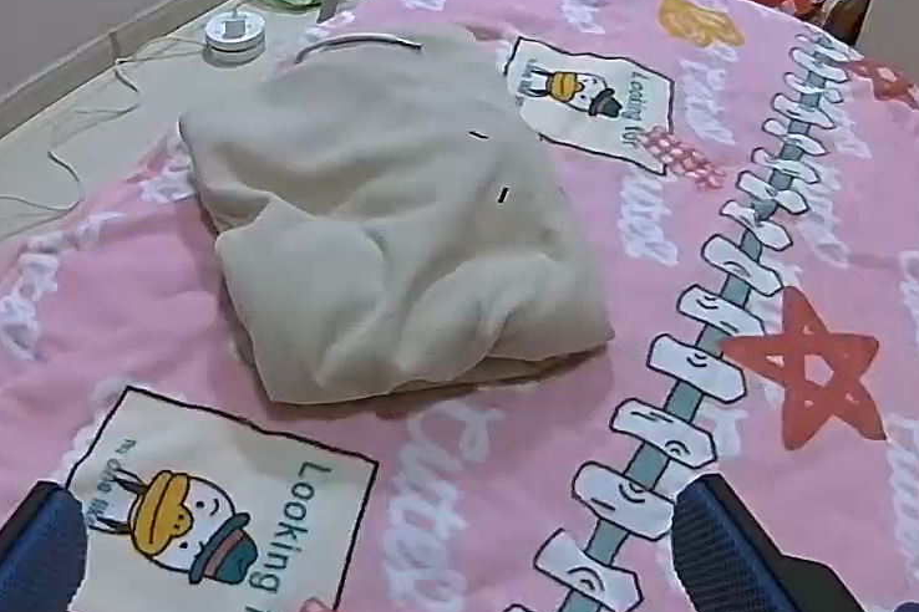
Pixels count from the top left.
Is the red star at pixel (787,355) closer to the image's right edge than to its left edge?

yes

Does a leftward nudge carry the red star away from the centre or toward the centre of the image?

toward the centre

